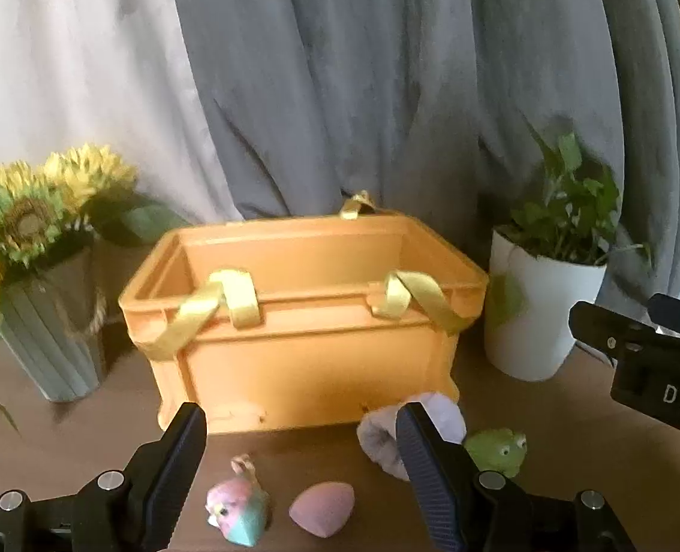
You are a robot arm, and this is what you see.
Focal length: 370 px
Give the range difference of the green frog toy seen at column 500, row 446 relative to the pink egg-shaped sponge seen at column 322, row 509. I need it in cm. The green frog toy seen at column 500, row 446 is 3.7 cm farther back.
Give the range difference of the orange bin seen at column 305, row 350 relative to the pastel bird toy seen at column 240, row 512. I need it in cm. The orange bin seen at column 305, row 350 is 8.9 cm farther back.
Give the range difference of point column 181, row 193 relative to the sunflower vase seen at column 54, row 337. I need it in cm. Point column 181, row 193 is 12.5 cm farther back.
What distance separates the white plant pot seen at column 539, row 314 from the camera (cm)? The white plant pot seen at column 539, row 314 sits about 33.6 cm away.
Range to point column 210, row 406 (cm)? Roughly 29.7 cm.
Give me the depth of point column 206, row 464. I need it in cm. It's roughly 27.0 cm from the lens.
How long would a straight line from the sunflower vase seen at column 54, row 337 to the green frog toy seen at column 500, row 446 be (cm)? The distance is about 41.6 cm.
